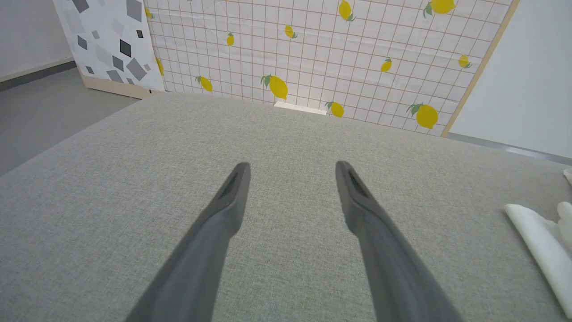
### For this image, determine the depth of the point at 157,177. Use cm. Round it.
~24 cm.

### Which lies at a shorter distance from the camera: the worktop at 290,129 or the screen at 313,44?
The worktop.

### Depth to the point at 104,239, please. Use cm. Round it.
~18 cm.

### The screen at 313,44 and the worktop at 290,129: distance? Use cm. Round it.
~58 cm.

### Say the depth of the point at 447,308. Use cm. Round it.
~5 cm.

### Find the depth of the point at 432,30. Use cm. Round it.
~67 cm.

